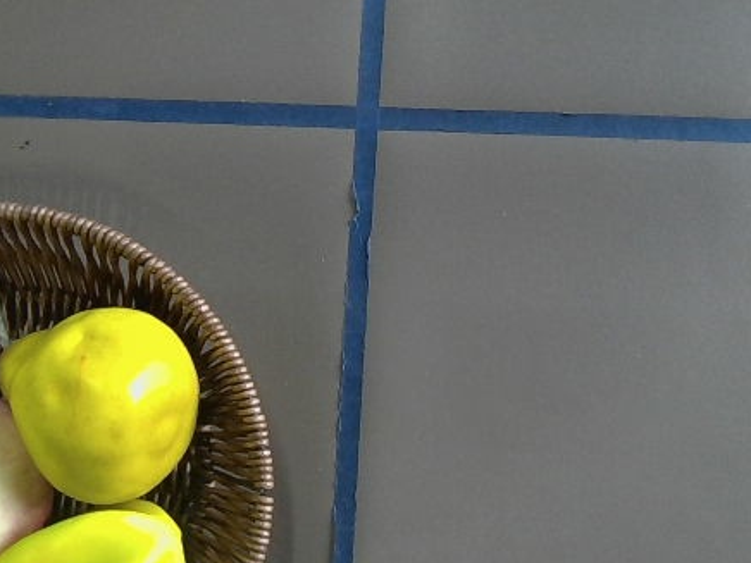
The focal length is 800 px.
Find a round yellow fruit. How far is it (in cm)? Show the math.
Location: (100, 386)
Edges: (70, 316), (147, 491)
Span in the image = √((147 - 70)² + (491 - 316)²) = 191 px
Real span ≈ 7.4 cm
Distance = focal length × real span / span in the image = 800 × 7.4 / 191 = 31.0 cm
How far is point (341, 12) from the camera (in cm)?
35.4
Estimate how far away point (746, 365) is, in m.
0.346
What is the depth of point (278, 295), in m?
0.360
